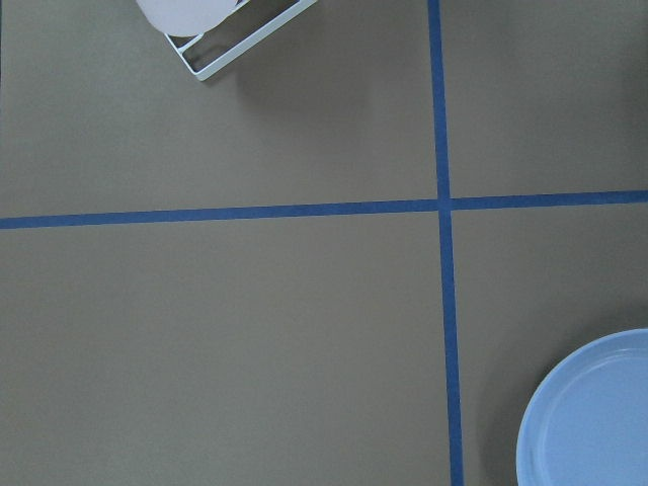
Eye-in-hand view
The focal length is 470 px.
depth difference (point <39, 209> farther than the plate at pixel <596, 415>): 2 inches
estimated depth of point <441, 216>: 15 inches
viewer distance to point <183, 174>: 16 inches
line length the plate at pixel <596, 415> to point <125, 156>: 18 inches
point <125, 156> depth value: 16 inches
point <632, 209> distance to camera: 15 inches
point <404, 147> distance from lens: 16 inches
